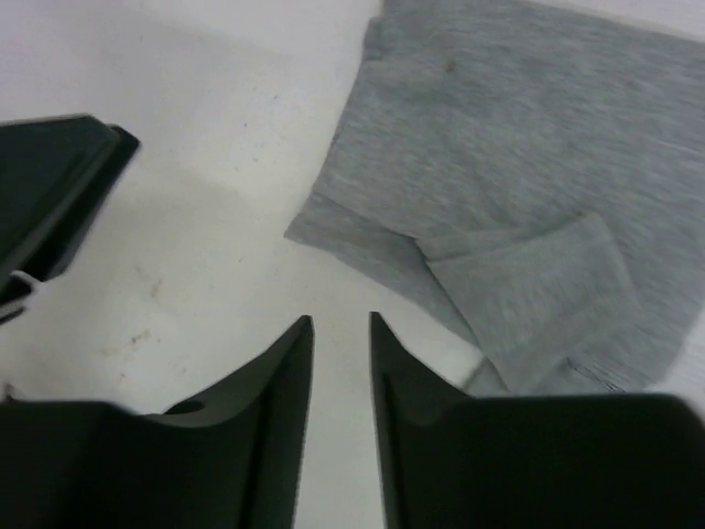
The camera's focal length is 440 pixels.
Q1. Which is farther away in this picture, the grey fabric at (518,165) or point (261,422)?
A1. grey fabric at (518,165)

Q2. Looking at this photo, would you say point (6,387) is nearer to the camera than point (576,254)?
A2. no

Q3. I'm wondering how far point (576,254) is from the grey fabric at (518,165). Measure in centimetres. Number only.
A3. 5.0

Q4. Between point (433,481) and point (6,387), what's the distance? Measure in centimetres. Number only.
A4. 51.0

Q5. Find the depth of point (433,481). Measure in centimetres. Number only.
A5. 4.9

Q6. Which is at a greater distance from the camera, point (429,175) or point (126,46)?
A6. point (126,46)

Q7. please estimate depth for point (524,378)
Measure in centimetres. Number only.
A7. 21.4

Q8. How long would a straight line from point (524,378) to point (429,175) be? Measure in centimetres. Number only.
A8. 11.5

